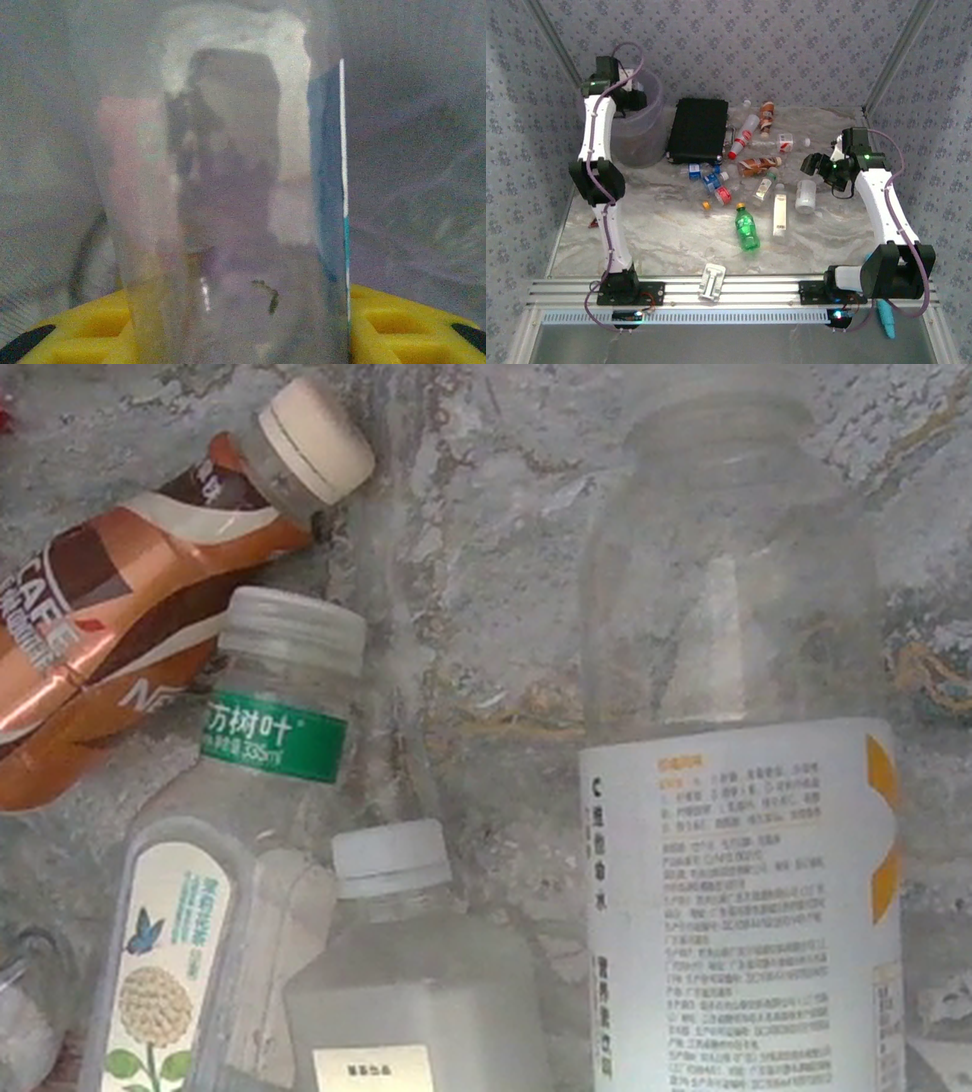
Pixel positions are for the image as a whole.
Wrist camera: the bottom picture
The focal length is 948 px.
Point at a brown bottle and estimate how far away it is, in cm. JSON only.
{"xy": [88, 613], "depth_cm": 26.3}
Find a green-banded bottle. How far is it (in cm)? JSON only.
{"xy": [209, 952], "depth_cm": 24.7}
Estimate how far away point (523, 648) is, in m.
0.265
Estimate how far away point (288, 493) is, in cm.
25.9
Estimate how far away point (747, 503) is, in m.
0.189
